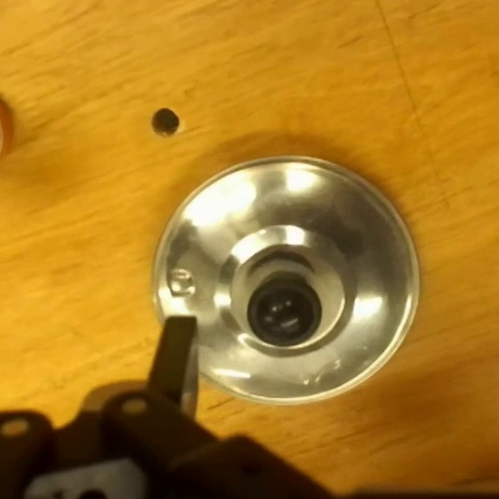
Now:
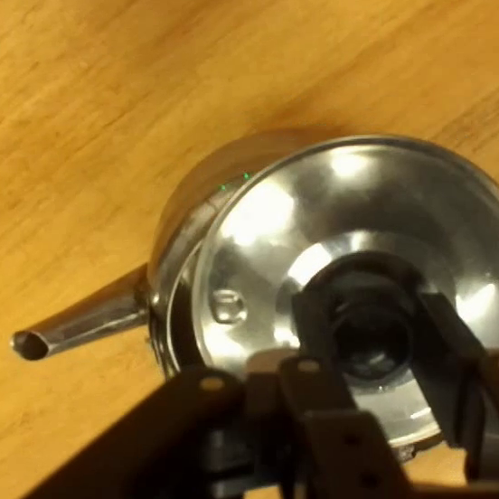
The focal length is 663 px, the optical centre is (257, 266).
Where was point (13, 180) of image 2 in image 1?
hidden
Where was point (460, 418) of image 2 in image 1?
on the gripper
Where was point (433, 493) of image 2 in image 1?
on the gripper
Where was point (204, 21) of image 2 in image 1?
[471, 374]
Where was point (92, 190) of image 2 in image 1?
hidden
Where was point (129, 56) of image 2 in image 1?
[387, 386]
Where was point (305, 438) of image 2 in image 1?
on the gripper
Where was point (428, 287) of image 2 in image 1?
moved
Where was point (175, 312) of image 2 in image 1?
moved
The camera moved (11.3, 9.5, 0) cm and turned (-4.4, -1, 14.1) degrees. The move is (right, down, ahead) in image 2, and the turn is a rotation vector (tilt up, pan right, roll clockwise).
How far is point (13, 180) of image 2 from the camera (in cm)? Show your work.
Same point in image 1: hidden, so can't triangulate
Depth by eye ≈ 27.7 cm
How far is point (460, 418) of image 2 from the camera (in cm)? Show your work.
Same point in image 1: it moves with the camera, so can't triangulate
Depth by eye ≈ 13.8 cm
